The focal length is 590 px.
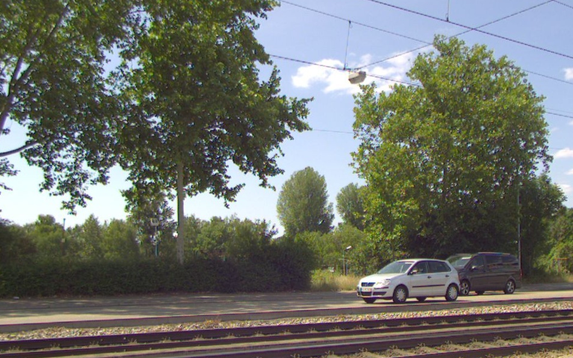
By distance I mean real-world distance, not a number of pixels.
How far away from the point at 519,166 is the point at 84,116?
91.8 feet

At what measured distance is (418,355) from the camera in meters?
8.51

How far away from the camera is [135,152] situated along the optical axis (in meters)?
30.2

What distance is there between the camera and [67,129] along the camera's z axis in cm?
2712

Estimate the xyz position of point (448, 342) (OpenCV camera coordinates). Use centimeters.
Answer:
(295, 284, 1059)

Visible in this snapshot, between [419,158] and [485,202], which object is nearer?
[485,202]

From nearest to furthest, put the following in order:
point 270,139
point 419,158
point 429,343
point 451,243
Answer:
point 429,343
point 270,139
point 451,243
point 419,158

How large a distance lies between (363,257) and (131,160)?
17.6 meters

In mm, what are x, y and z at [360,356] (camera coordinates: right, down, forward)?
(1012, 2326, 7910)

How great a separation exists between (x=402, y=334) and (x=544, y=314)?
633cm

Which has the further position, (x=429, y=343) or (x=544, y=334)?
(x=544, y=334)

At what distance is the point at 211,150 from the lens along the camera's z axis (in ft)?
102

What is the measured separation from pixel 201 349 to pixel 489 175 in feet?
100

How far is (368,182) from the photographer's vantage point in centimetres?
3435

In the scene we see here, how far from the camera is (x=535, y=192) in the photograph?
1645 inches

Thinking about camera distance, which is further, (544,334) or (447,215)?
(447,215)

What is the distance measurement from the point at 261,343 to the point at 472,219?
2967 cm

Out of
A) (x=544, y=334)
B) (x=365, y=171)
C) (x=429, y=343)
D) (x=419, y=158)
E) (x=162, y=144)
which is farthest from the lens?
(x=419, y=158)

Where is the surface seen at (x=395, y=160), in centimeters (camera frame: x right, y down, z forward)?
(637, -101, 3507)

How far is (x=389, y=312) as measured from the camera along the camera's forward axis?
603 inches

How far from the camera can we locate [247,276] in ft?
92.2

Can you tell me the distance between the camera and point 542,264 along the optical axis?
1803 inches

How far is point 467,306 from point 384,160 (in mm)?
18137
